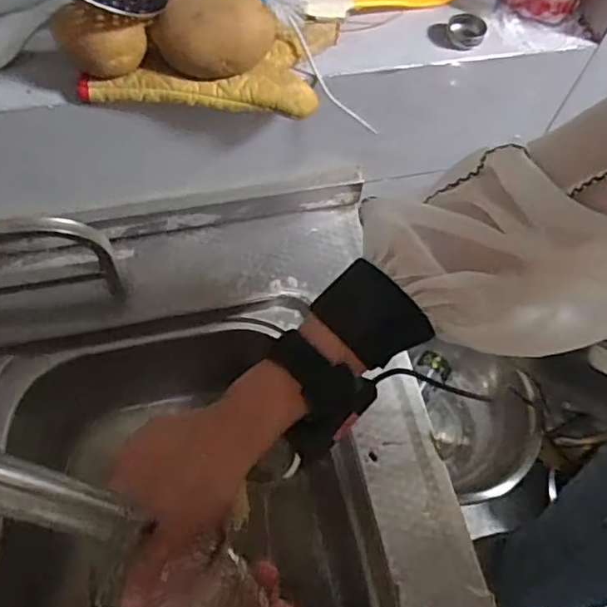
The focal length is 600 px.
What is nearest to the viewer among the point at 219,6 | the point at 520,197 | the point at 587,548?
the point at 520,197

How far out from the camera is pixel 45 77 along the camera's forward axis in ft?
1.697

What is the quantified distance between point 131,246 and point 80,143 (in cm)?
13.8

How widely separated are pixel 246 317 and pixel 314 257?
0.332 feet

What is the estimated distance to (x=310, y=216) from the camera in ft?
2.232

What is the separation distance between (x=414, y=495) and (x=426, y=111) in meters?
0.376

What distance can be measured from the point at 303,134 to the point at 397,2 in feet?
0.526

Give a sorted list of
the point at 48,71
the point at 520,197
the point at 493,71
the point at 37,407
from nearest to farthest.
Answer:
the point at 520,197, the point at 48,71, the point at 493,71, the point at 37,407

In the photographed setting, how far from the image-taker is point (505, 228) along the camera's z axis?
1.228 feet

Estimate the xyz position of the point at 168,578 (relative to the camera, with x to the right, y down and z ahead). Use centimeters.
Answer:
(-8.7, 17.3, 40.7)

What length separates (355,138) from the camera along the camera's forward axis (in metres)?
0.623

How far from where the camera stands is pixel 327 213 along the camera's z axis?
684 millimetres

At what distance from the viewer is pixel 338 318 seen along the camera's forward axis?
0.414 meters

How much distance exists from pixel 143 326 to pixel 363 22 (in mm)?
378

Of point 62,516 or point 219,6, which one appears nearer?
point 62,516

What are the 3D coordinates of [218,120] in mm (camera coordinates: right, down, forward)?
(-82, -176, 551)

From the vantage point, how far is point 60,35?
470mm

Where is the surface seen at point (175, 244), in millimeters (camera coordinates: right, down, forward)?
(-143, -68, 656)

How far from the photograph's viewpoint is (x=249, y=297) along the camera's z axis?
25.21 inches

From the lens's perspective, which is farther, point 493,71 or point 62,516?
point 493,71

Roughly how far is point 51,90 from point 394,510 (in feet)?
1.577

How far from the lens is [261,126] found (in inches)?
22.69

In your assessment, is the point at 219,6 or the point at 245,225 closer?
the point at 219,6
